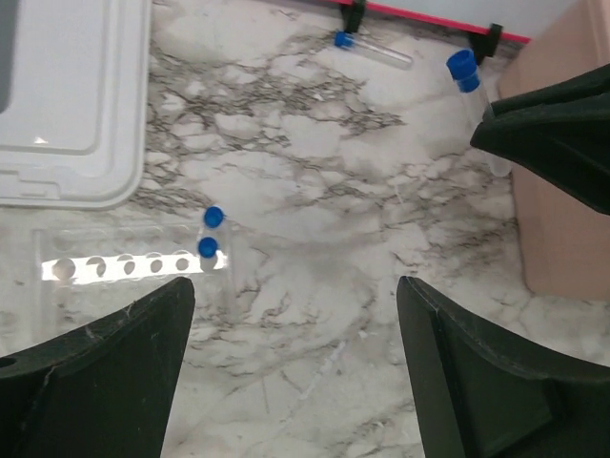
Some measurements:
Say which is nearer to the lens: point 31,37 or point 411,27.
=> point 31,37
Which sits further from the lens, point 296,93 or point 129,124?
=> point 296,93
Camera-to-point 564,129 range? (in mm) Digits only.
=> 191
